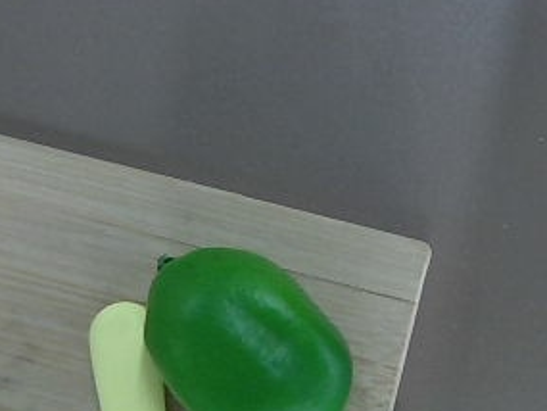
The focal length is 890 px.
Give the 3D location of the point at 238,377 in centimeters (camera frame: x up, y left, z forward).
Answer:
(-4.8, 0.9, 25.2)

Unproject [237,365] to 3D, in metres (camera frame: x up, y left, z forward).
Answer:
(-0.045, 0.010, 0.252)

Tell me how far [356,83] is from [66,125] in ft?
0.34

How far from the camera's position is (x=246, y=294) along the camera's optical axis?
256 millimetres

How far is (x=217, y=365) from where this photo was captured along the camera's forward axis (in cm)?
25.4

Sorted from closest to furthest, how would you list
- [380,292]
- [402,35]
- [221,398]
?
1. [221,398]
2. [380,292]
3. [402,35]

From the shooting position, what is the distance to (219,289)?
0.26 metres

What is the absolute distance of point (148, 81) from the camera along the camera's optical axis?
321 millimetres

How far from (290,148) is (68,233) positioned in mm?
80

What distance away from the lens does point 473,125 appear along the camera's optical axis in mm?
308

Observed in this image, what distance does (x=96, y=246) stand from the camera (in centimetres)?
30.4

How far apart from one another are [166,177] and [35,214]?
0.04 metres

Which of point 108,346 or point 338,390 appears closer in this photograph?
point 338,390

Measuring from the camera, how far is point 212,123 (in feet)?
1.04

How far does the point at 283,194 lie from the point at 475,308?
0.255 feet

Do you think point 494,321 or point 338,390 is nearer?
point 338,390

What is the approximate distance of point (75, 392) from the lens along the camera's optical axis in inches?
11.84

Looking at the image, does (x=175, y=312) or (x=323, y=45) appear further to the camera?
(x=323, y=45)

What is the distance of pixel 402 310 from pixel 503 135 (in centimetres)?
7.3

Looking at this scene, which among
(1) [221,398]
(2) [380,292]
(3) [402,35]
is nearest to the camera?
(1) [221,398]

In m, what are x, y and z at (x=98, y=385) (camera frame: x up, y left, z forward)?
(-0.057, 0.055, 0.293)

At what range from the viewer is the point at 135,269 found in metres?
0.30

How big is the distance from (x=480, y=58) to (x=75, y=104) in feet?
0.47
